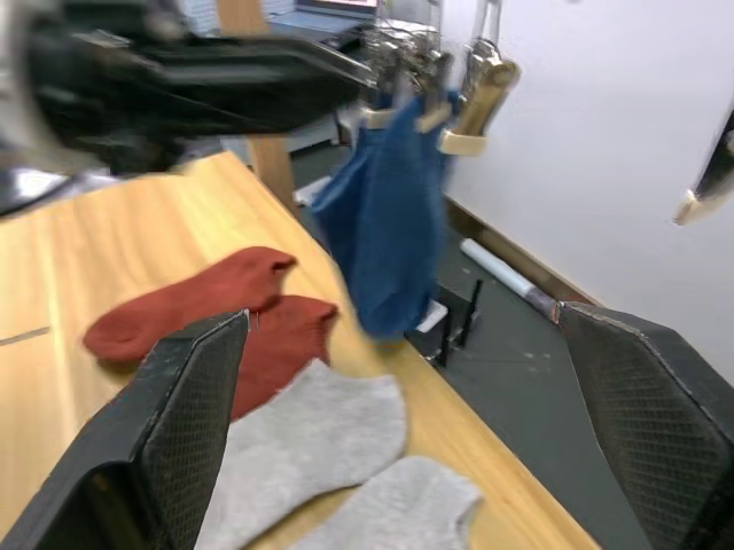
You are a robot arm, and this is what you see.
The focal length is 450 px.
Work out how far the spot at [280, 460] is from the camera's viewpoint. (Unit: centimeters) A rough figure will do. 28 cm
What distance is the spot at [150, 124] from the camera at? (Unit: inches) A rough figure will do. 6 in
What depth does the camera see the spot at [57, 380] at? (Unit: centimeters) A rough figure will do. 35 cm
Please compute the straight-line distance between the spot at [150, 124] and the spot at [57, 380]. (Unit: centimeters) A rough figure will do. 29 cm
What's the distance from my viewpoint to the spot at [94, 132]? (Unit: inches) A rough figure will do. 6 in
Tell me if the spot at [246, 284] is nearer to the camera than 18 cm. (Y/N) N
